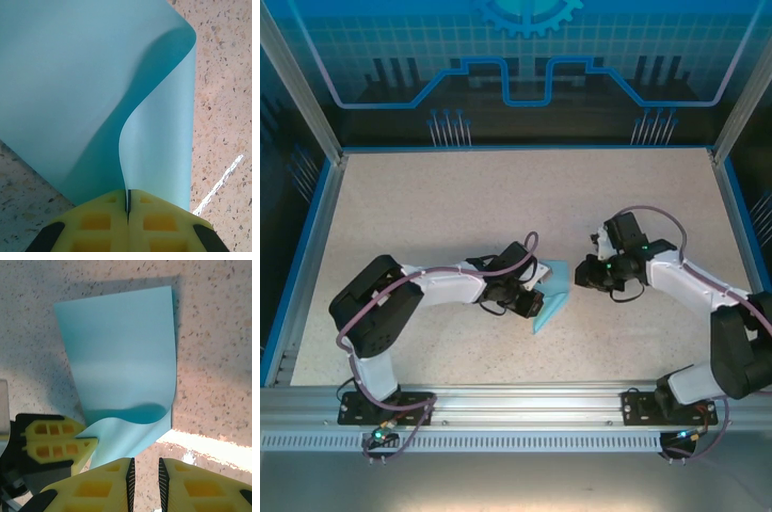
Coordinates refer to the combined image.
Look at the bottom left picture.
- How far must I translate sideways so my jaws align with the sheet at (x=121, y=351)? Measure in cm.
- 2.0 cm to the left
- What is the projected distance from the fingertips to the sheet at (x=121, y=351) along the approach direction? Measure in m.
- 0.101 m
